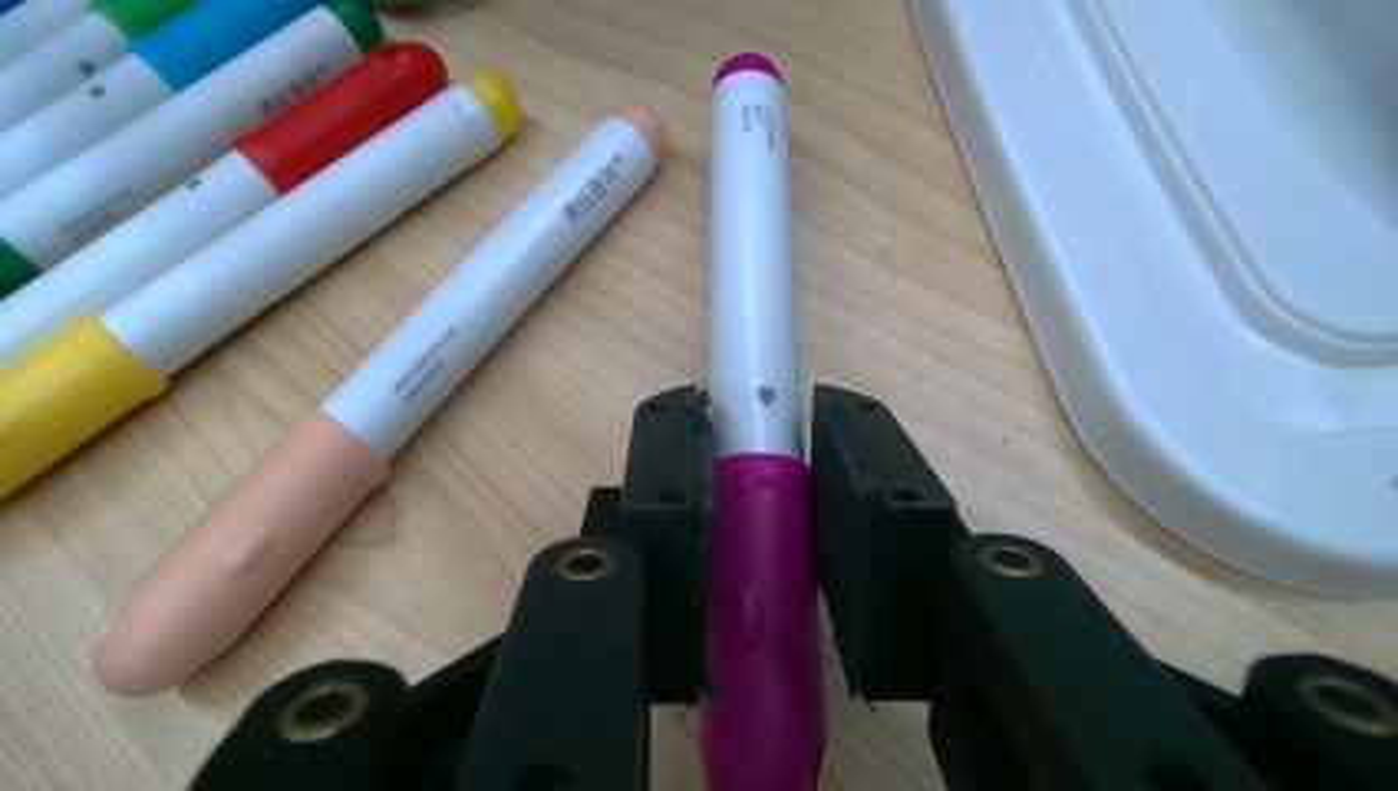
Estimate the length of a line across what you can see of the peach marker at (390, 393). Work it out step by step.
Real size ≈ 13.7 cm
Edges: (116, 691), (650, 112)
Size in the image = sqrt((650 - 116)^2 + (691 - 112)^2) = 788 px
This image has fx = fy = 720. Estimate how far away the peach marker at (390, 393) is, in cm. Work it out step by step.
Depth = focal length * real size / size in the image = 720 * 13.7 / 788 = 12.5 cm
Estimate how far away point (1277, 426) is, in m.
0.117
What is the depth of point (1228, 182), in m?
0.143
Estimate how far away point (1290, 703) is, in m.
0.053
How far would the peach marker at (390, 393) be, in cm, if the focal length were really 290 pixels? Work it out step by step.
Depth = focal length * real size / size in the image = 290 * 13.7 / 788 = 5.0 cm
